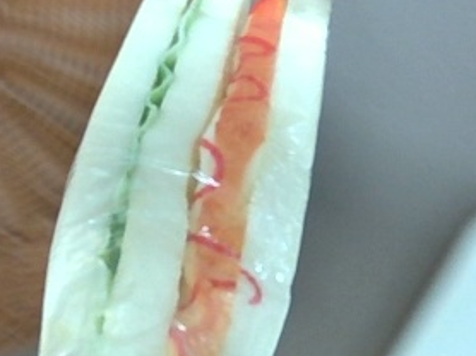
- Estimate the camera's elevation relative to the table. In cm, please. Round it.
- 30 centimetres
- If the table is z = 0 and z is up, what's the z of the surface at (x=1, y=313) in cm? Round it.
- 5 centimetres
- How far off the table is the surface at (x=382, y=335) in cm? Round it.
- 0 centimetres
